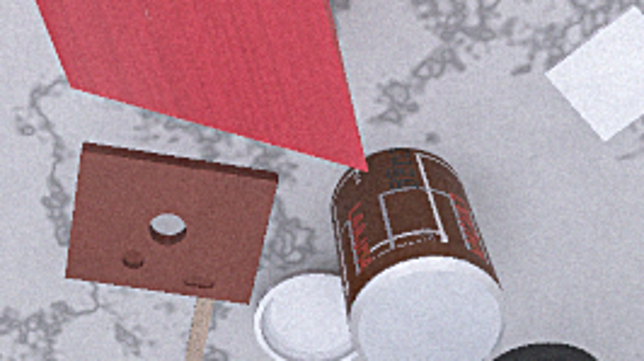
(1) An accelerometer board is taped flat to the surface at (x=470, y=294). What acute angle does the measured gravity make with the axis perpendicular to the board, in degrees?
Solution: 1
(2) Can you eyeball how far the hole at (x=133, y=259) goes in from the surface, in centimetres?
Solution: 0.5
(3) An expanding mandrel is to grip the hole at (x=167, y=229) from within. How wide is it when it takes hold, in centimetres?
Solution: 2.1
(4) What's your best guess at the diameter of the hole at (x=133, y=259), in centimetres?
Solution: 1.3
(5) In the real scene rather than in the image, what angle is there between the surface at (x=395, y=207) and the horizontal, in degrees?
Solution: 90
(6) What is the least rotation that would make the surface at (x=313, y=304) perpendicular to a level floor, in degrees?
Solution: 90
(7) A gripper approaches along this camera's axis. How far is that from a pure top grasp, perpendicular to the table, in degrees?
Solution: 31
